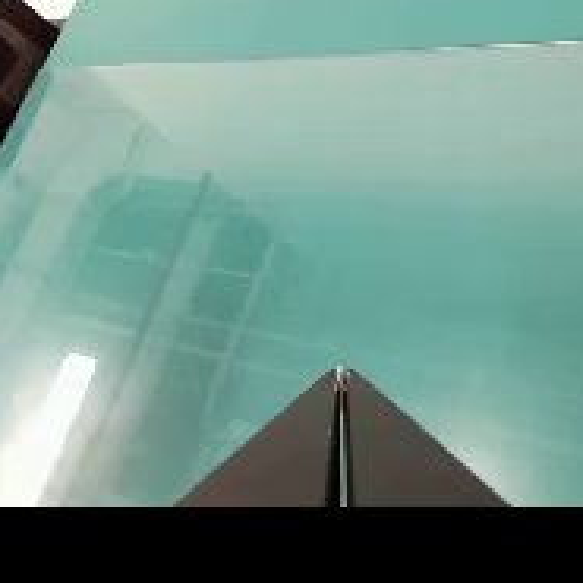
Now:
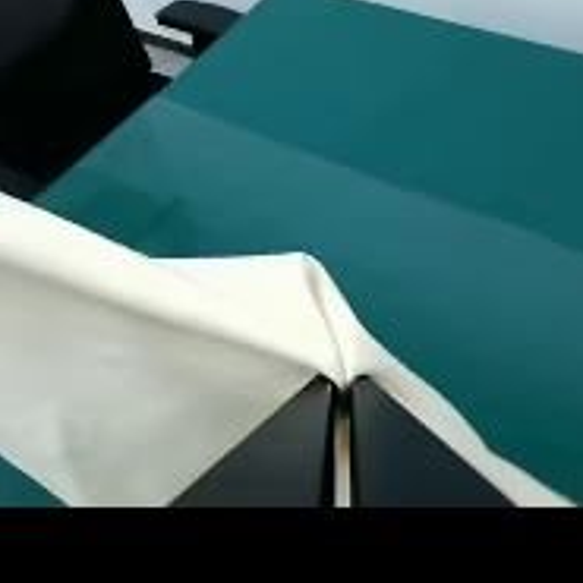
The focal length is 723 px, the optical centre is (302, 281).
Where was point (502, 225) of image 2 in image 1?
[450, 52]
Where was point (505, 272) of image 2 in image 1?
[468, 107]
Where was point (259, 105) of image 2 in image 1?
[157, 27]
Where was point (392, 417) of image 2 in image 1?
on the gripper
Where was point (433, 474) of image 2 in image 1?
on the gripper
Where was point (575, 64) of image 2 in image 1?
out of view
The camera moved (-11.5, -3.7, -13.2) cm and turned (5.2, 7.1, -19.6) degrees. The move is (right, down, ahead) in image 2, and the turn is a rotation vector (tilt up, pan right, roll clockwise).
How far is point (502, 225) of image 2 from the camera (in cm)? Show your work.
In image 1: (450, 52)
Lens distortion: small
With the camera's turn undone = (450, 52) rotated by (-5.2, -7.1, 19.6) degrees = (412, 170)
Parallax in x = 412 - 502 = -90 px
Pixels from centre = 412 - 302 = 110 px
Depth = (focal length · move right - pixels from centre · move ahead) / parallax = (723 · (-11.5) - 110 · (-13.2)) / (-90) = (-8314.5 - (-1452)) / (-90) = -6862.5 / (-90) = 76.2 cm
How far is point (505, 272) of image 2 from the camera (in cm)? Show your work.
In image 1: (468, 107)
Lens distortion: small
With the camera's turn undone = (468, 107) rotated by (-5.2, -7.1, 19.6) degrees = (411, 225)
Parallax in x = 411 - 505 = -94 px
Pixels from centre = 411 - 302 = 109 px
Depth = (focal length · move right - pixels from centre · move ahead) / parallax = (723 · (-11.5) - 109 · (-13.2)) / (-94) = (-8314.5 - (-1438.8)) / (-94) = -6875.7 / (-94) = 73.1 cm
